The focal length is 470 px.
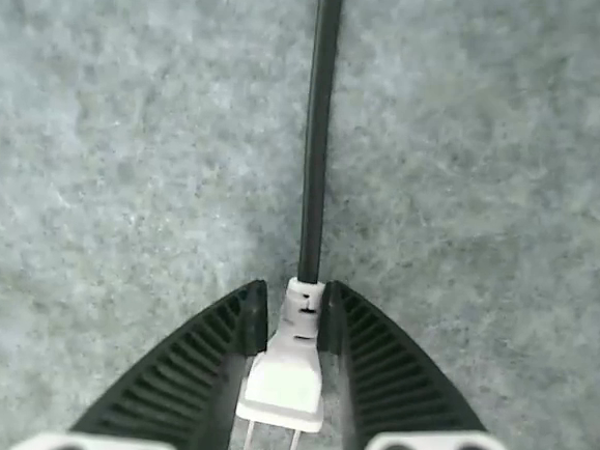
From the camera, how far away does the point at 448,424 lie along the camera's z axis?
81 mm

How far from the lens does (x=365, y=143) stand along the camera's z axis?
12.0cm

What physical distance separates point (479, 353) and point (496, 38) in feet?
0.273

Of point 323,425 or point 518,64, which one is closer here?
point 518,64

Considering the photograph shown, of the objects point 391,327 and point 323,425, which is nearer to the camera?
point 391,327

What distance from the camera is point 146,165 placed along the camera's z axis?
124 millimetres

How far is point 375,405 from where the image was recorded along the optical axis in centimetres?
8.5

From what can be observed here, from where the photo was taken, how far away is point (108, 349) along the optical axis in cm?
13.4

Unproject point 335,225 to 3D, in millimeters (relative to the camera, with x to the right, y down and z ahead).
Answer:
(9, 0, 125)

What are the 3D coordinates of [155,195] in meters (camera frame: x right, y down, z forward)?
(-0.038, -0.008, 0.125)

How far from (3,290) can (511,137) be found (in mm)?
143

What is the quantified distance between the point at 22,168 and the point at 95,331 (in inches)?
1.90

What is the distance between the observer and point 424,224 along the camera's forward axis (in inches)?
4.87

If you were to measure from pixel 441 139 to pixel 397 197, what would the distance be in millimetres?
19

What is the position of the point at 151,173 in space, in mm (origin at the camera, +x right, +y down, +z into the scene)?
(-39, -14, 124)

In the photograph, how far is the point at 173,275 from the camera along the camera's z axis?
129 millimetres

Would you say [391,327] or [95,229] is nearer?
[391,327]

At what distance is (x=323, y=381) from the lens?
0.431 feet

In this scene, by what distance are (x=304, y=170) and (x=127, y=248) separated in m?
0.052

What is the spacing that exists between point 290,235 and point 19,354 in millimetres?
85

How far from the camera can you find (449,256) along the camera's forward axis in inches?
4.93
